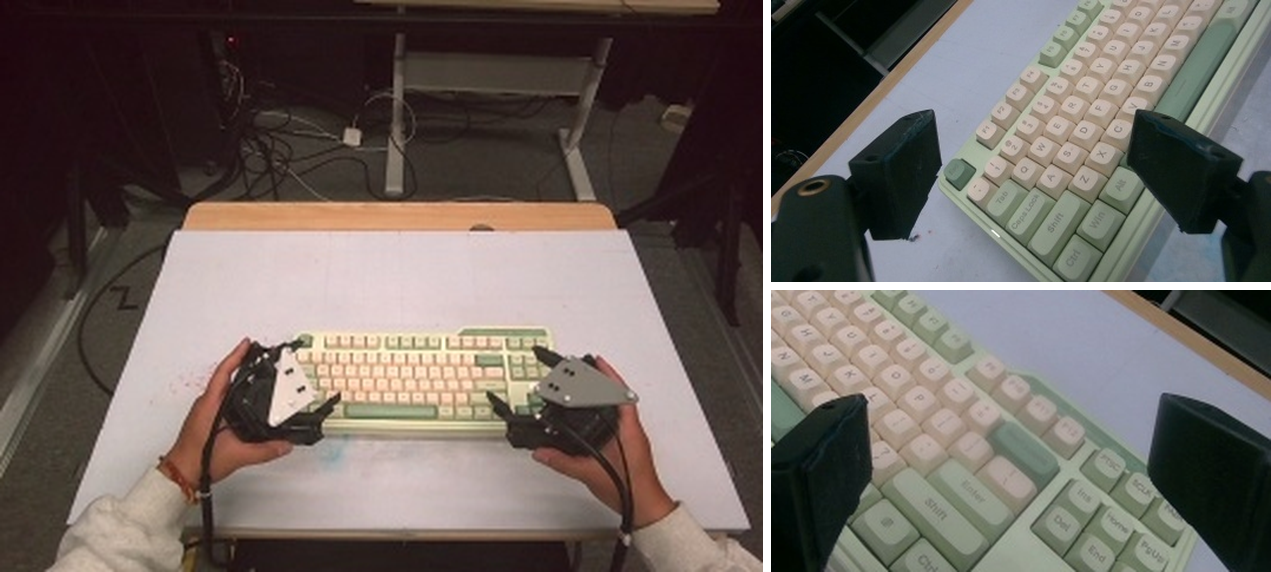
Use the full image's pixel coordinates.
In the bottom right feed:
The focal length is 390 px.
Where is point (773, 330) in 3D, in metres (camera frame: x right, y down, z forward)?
(-0.132, -0.054, 0.190)

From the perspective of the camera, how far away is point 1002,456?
19.5 cm

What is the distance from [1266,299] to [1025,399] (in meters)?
1.553

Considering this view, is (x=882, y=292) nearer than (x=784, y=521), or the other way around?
(x=784, y=521)

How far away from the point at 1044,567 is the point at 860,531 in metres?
0.079

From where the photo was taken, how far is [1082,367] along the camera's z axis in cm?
32.3

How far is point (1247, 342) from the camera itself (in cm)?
153.1

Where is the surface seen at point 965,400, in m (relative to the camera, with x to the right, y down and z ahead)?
(-0.030, -0.016, 0.202)

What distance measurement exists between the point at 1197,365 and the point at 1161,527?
245 millimetres

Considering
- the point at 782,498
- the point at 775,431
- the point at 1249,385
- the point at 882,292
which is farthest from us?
the point at 1249,385

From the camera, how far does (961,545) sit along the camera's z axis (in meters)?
0.158

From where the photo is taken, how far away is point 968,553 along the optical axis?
157 millimetres

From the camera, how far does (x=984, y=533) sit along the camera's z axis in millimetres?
169

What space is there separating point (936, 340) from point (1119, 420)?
0.492 ft

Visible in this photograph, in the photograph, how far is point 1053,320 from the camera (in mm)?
353

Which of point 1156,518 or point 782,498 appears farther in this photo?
point 1156,518

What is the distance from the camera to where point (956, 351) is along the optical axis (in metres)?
0.222

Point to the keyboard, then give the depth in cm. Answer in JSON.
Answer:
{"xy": [871, 359], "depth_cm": 19.9}
